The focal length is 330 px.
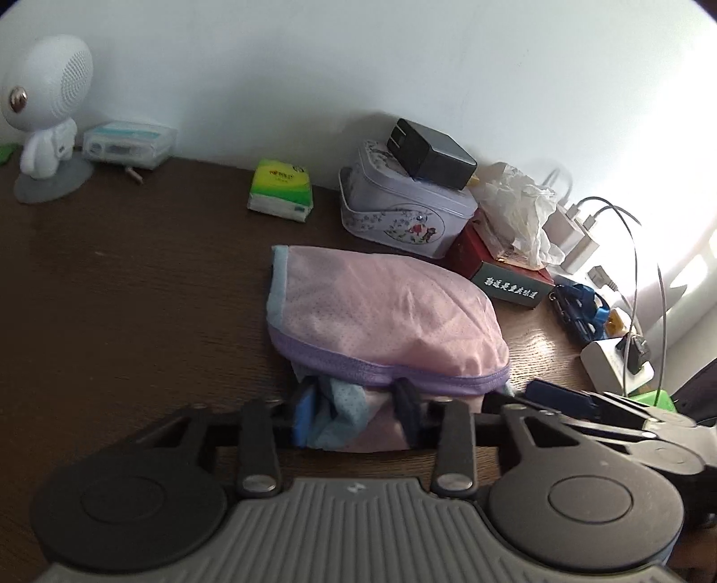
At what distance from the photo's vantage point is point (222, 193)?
0.25 metres

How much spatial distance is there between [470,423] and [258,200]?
222 millimetres

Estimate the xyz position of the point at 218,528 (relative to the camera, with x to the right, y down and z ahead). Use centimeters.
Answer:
(-2.5, 4.1, 4.6)

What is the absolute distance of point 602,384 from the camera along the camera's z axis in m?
0.27

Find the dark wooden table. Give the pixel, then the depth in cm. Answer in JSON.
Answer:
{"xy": [134, 292], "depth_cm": 16.4}

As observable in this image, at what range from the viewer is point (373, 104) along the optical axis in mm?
264

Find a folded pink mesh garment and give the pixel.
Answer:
(381,309)

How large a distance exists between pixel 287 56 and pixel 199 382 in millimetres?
258

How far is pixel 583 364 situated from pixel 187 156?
45.3 cm

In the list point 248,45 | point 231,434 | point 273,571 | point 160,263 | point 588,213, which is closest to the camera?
point 273,571

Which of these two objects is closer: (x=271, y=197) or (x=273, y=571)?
(x=273, y=571)

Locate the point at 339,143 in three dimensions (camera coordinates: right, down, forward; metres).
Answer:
(-0.016, -0.150, 0.290)

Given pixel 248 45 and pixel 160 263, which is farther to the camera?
pixel 248 45

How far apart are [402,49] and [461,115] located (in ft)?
0.28

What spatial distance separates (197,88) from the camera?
0.23 meters

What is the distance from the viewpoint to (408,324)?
6.26 inches

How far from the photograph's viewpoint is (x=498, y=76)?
0.24m

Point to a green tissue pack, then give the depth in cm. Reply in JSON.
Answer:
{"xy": [280, 189], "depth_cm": 25.2}

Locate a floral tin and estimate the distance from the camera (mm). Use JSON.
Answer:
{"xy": [403, 210], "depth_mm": 259}

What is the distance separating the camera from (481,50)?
22.2 cm

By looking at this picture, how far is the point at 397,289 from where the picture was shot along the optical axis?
0.583 feet
